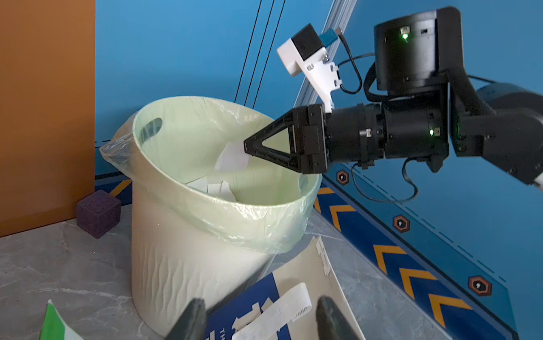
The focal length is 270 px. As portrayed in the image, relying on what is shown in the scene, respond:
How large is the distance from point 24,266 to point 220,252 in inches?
14.92

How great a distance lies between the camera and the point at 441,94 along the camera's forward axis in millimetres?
256

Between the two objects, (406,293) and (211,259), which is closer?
(211,259)

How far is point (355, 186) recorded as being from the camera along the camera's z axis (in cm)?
82.2

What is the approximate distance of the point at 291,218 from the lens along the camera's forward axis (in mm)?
317

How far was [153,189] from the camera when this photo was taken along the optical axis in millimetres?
281

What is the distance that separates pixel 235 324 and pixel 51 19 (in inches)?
18.11

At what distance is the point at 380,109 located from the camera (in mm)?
282

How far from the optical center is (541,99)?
221 mm

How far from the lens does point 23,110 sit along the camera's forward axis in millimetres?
400

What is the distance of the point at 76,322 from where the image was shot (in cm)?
41.1

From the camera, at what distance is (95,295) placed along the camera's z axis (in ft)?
1.471

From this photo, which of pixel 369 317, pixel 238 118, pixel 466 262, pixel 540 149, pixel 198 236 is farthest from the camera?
pixel 466 262

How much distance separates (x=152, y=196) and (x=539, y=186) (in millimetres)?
357

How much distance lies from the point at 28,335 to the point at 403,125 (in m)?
0.548

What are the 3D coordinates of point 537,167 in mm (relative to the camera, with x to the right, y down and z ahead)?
(217, -3, 230)

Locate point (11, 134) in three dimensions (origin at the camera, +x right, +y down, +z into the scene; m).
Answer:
(-0.406, -0.051, 0.408)

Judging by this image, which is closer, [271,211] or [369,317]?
[271,211]

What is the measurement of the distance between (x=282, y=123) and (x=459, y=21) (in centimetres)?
17.7

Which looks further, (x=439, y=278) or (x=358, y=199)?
(x=358, y=199)

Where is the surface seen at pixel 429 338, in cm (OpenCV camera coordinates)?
(34.3, 34.2, 61.9)

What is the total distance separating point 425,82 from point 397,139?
0.054 metres

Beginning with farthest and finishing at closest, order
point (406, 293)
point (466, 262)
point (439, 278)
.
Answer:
point (406, 293) > point (439, 278) > point (466, 262)
